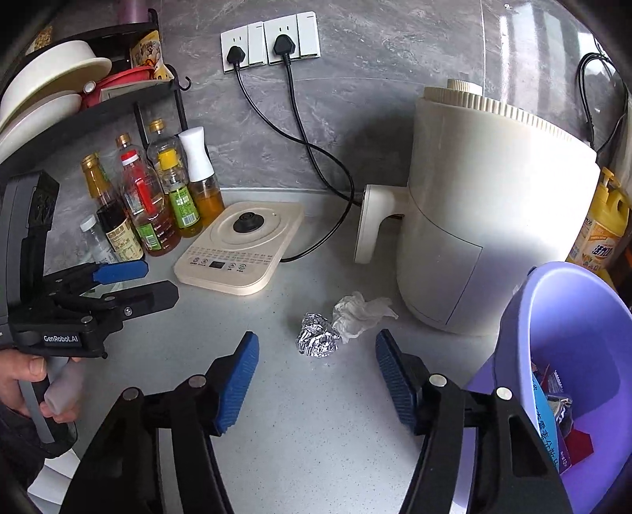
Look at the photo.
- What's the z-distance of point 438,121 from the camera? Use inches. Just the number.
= 5.8
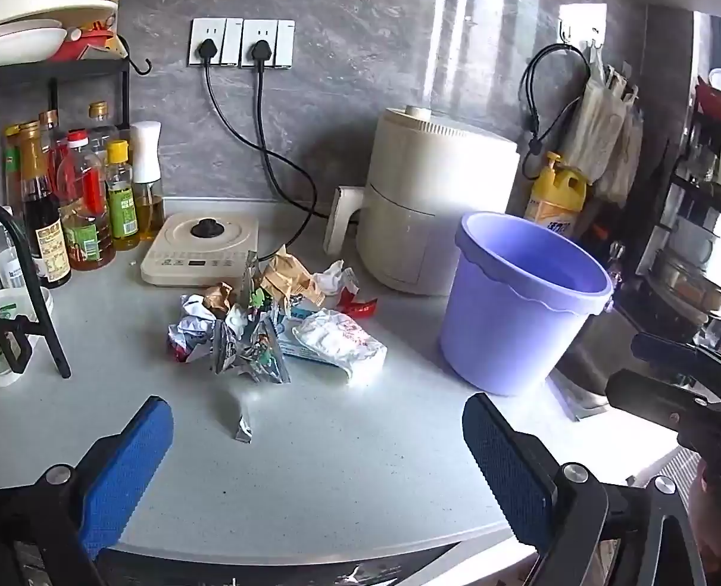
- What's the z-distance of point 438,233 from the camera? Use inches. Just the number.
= 19.5
